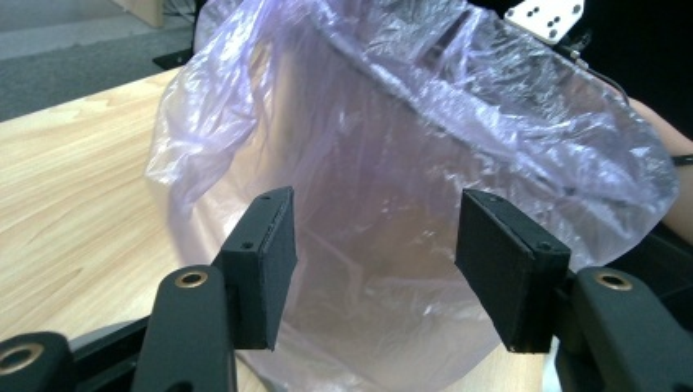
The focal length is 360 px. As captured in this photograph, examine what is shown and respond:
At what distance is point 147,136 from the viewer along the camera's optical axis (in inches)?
16.04

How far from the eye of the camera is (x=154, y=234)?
33.0 cm

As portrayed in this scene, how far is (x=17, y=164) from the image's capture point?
330 millimetres

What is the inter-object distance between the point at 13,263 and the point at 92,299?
0.218 ft

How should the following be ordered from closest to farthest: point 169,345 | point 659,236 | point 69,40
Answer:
point 169,345 < point 659,236 < point 69,40

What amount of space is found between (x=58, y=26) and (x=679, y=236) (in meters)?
2.126

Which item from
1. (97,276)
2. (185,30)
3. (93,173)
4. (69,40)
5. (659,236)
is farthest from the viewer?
(185,30)

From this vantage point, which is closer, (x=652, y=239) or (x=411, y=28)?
(x=411, y=28)

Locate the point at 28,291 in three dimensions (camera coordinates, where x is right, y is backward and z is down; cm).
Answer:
(-23.9, -26.4, 7.2)

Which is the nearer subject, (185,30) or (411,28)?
(411,28)

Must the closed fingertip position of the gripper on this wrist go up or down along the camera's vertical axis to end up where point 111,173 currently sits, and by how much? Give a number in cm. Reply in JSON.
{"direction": "up", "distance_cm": 3.0}

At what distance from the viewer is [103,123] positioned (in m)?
0.399

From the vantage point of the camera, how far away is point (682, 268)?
0.423 metres

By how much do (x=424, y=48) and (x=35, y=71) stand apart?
1.639 m

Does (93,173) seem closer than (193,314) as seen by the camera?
No

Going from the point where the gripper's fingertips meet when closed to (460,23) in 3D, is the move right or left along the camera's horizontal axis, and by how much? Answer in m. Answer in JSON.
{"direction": "right", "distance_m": 0.072}

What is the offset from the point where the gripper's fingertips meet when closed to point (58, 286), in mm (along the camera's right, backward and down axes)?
(-233, -159, 63)

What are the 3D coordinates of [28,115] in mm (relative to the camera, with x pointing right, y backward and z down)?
(-335, -371, -86)

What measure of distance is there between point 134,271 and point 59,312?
0.055 metres

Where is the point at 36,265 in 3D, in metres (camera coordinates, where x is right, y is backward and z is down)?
(-0.244, -0.278, 0.055)

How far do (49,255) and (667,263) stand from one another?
0.649 meters

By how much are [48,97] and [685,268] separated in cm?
172.4

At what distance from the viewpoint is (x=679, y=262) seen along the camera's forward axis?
1.380 feet

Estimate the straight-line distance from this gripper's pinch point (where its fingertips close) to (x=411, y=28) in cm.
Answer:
18.8

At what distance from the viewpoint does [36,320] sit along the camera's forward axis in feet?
0.831

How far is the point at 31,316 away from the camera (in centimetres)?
25.4

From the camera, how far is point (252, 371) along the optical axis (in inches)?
10.95
